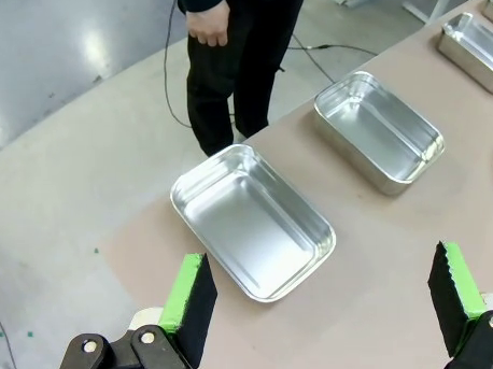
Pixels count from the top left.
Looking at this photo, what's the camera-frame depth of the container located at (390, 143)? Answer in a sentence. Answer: From the look of it, the container located at (390, 143) is 23.7 inches from the camera.
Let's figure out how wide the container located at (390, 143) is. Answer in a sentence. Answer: In reality, the container located at (390, 143) is 7.4 inches wide.
